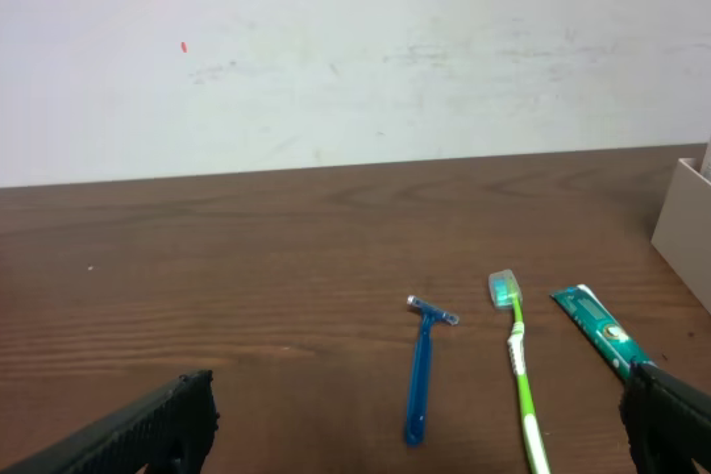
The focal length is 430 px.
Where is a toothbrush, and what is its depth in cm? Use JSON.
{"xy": [504, 290], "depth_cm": 35.9}
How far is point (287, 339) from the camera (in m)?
0.336
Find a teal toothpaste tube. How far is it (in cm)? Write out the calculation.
Location: (601, 328)
Edge pixels: (589, 340), (615, 318)
Size in the image = sqrt((615 - 589)**2 + (340 - 318)**2) = 34 px
True size ~ 2.6 cm
Depth = focal length * true size / size in the image = 430 * 2.6 / 34 = 32.9 cm
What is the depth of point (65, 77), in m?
0.513
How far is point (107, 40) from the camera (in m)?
0.495
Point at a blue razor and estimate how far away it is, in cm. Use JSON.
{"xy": [435, 315], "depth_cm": 34.9}
